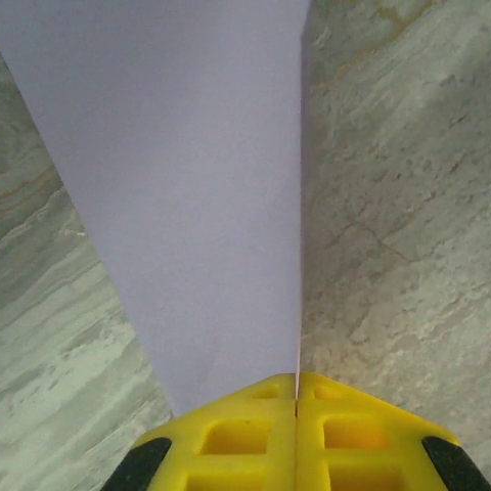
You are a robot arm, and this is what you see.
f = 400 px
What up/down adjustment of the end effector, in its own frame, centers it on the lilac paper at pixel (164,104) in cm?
5.9 cm up
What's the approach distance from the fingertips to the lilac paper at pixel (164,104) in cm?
~5.3 cm
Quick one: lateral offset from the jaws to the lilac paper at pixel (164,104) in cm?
3.8 cm to the left
